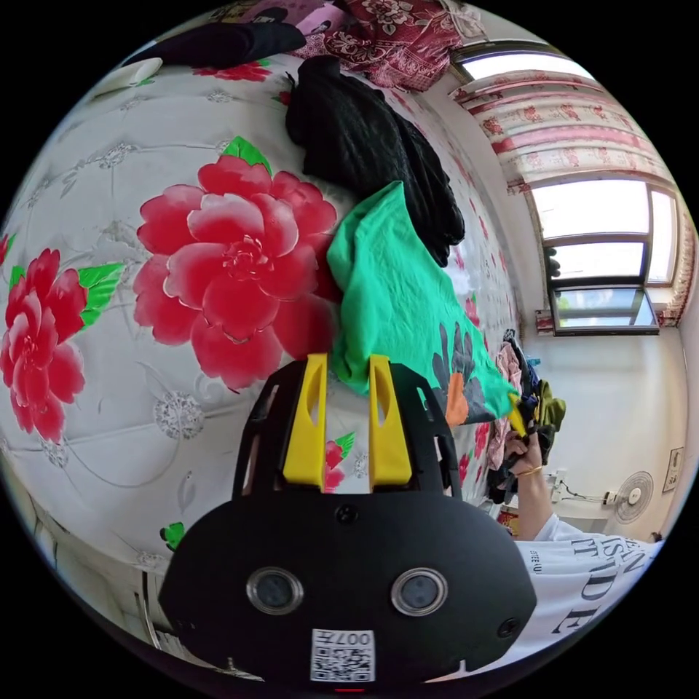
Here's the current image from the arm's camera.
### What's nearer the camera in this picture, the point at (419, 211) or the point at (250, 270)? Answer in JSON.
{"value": "point at (250, 270)"}

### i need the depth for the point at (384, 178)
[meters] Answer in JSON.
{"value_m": 0.184}

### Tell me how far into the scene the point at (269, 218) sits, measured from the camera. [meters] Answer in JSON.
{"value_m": 0.137}

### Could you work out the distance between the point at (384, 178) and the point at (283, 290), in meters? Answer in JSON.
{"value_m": 0.184}

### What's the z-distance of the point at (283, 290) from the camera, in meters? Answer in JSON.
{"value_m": 0.148}

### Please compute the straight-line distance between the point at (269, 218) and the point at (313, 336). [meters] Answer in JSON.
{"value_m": 0.105}

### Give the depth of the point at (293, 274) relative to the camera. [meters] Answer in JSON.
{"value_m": 0.153}

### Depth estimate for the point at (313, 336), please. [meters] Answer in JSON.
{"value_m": 0.165}

